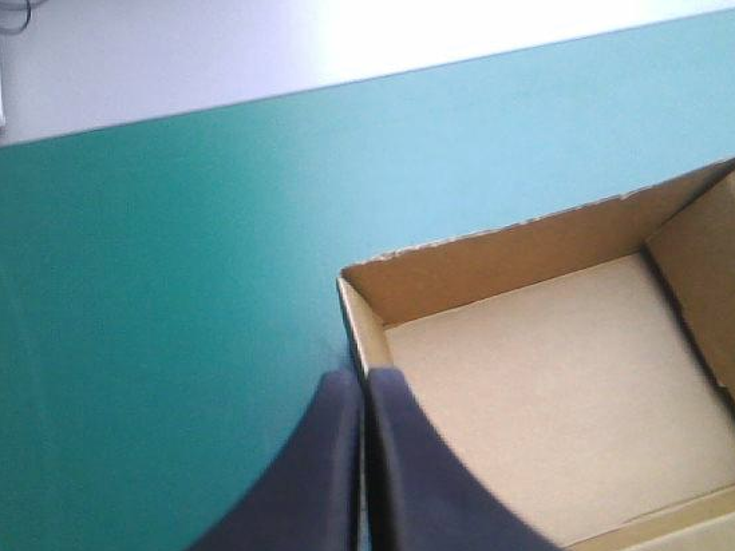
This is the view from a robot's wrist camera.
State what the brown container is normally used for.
Holding or storing things
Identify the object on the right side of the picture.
It is an open, empty cardboard box.
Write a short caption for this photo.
Gripper over an empty cardboard box
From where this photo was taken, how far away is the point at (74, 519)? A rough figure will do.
Estimated at 471 mm.
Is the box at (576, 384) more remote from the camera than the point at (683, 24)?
No.
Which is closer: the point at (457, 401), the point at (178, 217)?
The point at (457, 401) is nearer the lens.
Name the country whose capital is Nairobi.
Kenya
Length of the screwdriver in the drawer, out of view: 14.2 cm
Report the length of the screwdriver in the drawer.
14.2 cm
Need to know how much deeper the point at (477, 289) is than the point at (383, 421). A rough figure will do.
Something like 388 mm.
